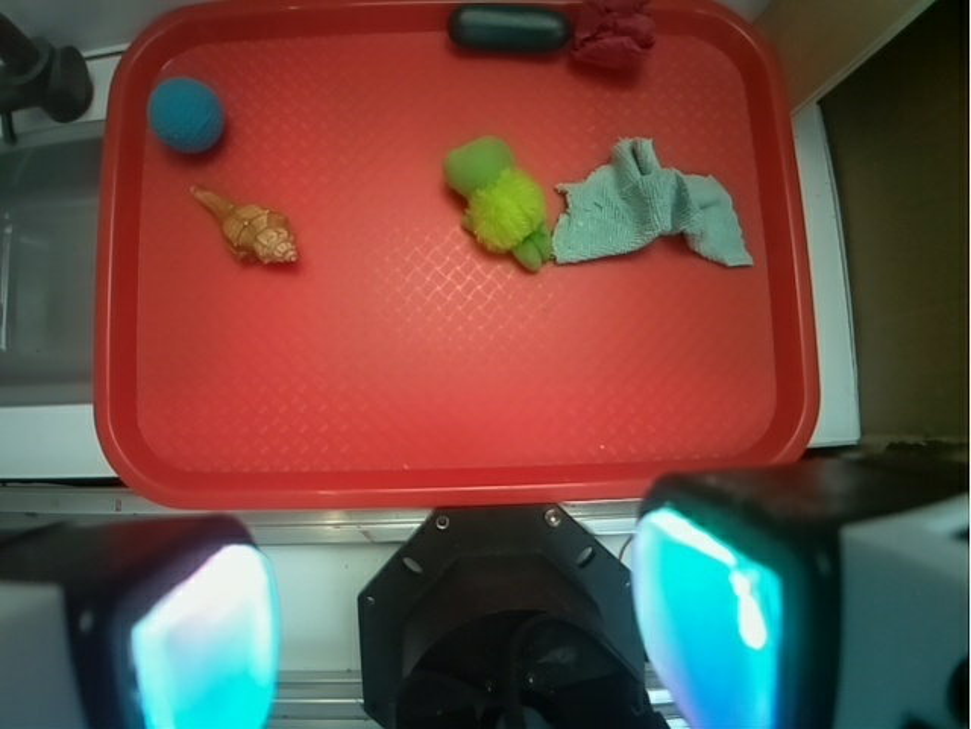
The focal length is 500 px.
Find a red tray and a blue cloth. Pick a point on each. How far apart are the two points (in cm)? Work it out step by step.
Red tray: pixel (455, 426), depth: about 28.2 cm
Blue cloth: pixel (653, 213), depth: about 27.3 cm
Difference across the image: about 16.1 cm
Depth difference = 28.2 - 27.3 = 0.9 cm
Total distance = sqrt(difference across the image^2 + depth difference^2) = sqrt(16.1^2 + 0.9^2) = 16.1 cm
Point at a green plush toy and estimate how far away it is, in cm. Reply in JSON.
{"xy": [499, 201], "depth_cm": 26.7}
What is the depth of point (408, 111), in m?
0.291
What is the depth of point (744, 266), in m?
0.289
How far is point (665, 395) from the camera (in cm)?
28.5
